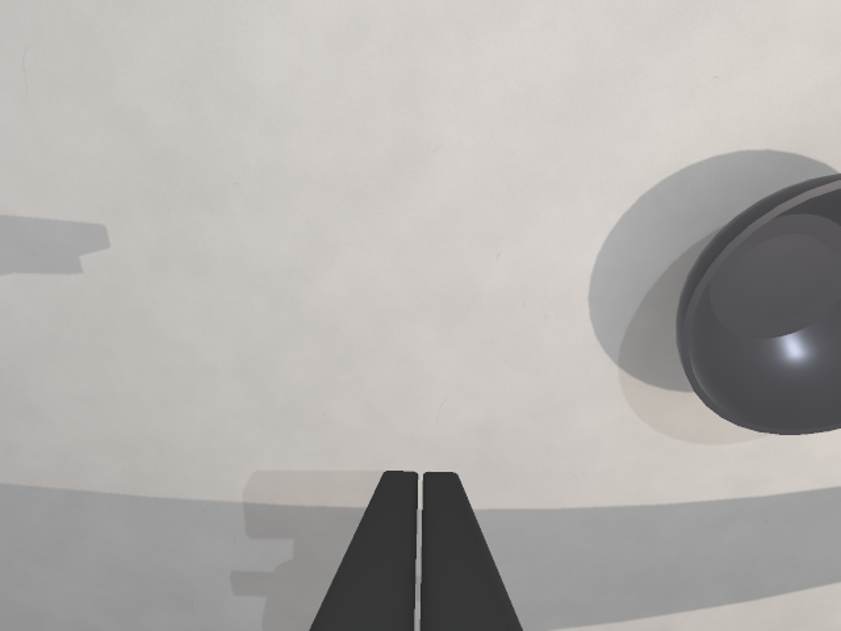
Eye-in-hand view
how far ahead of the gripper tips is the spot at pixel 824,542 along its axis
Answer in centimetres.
Around 15 cm to go.

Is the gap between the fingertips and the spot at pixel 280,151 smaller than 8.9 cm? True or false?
false

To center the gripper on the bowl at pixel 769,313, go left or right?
It's right for the bowl at pixel 769,313.

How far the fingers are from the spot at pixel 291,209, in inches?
Approximately 6 in.

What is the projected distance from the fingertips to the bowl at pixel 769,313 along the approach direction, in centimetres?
15 cm along the approach axis.

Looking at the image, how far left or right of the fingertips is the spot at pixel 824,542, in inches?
For the spot at pixel 824,542: 9 in right.

